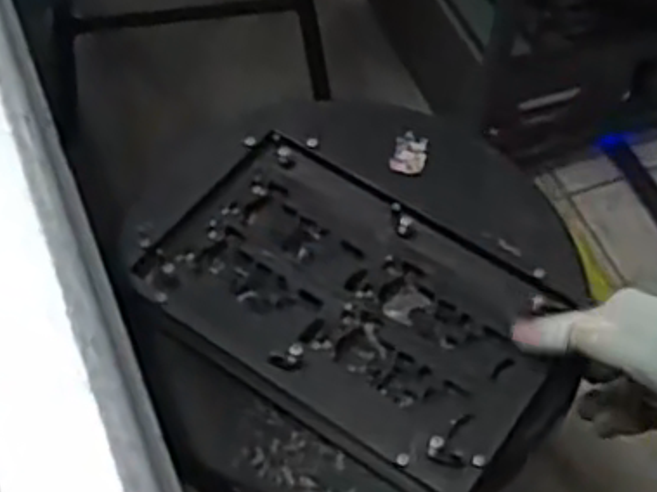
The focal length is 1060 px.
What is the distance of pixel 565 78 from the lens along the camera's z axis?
1382 millimetres

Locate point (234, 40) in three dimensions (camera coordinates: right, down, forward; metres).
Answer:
(-0.130, -0.286, 1.475)

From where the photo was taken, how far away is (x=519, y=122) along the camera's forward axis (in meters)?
1.339

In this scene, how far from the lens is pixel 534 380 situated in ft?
2.169

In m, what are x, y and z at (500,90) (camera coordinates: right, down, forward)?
(0.208, -0.188, 1.290)

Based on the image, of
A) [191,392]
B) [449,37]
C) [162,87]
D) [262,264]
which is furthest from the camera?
[162,87]

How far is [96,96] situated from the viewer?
138.2 centimetres

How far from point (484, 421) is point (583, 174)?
2.772ft

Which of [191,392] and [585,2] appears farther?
[585,2]

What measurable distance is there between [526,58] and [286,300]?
0.717 metres

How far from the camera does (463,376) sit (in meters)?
0.661

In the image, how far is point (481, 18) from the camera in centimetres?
126.4

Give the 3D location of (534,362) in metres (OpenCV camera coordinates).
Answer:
(0.129, 0.073, 0.666)

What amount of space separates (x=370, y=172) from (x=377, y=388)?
165 mm

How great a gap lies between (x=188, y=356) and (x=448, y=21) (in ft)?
2.401

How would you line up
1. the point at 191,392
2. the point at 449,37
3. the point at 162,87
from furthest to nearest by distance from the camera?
the point at 162,87
the point at 449,37
the point at 191,392

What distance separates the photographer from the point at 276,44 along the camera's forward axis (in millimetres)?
1496

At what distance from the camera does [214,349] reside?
0.657 m

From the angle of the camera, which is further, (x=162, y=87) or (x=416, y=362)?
(x=162, y=87)

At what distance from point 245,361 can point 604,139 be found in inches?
35.25

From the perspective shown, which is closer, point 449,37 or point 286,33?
point 449,37

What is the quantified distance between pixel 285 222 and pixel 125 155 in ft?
2.146

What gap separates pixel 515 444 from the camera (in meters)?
0.643
